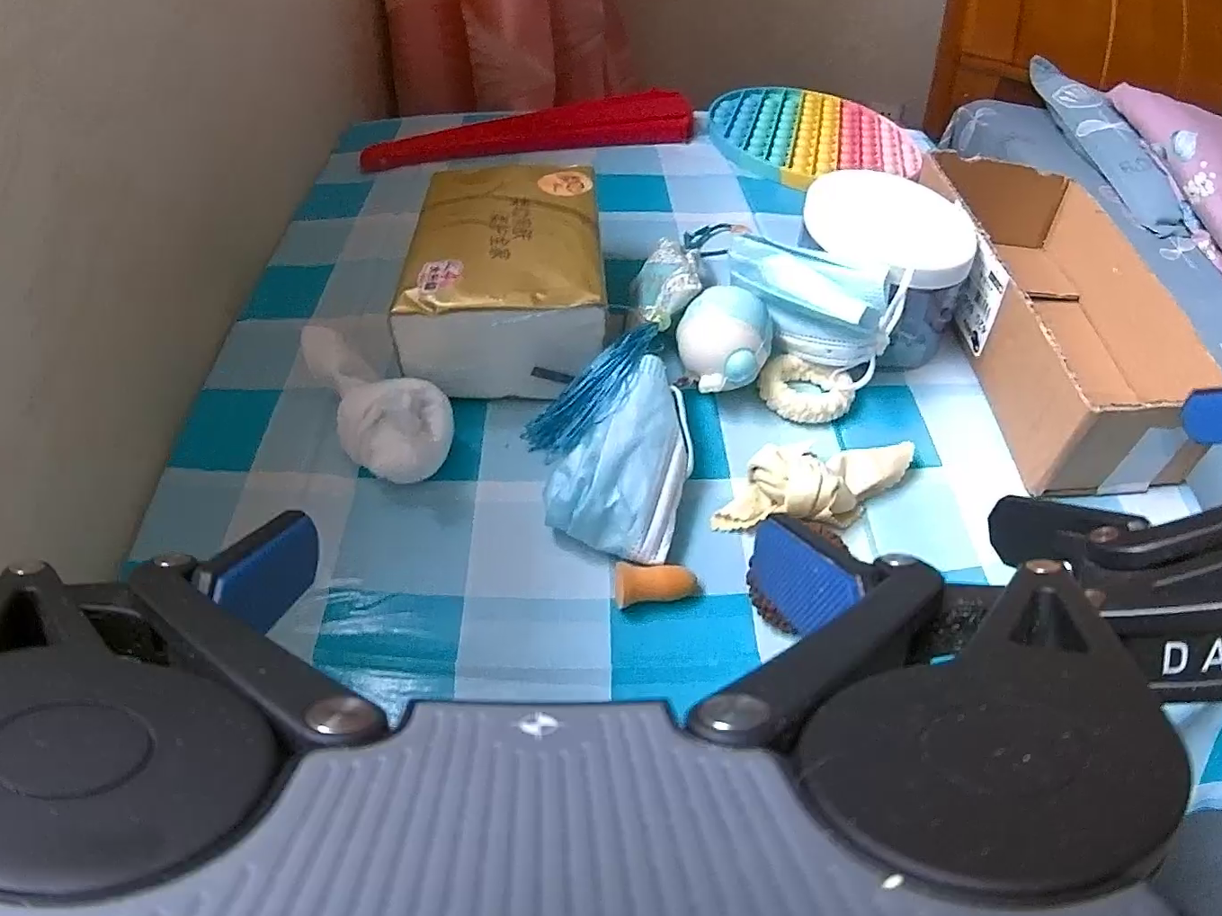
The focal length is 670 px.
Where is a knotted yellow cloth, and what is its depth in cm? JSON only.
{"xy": [792, 484], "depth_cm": 25.4}
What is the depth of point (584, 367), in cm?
30.8
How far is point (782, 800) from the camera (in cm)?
4.6
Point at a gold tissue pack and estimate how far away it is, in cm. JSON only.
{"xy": [502, 277], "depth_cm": 29.9}
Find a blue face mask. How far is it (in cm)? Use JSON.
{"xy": [832, 313], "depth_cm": 28.0}
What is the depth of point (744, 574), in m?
0.250
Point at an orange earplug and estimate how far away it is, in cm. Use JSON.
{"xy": [637, 585], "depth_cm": 23.6}
